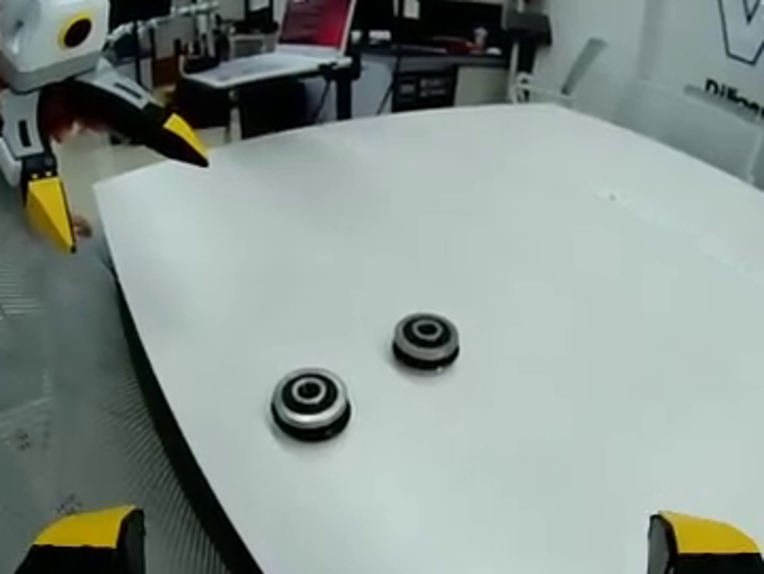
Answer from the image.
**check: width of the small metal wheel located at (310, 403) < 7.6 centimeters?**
Yep.

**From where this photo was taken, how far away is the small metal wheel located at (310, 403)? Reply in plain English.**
Relative to the camera, the small metal wheel located at (310, 403) sits at a depth of 23.1 centimeters.

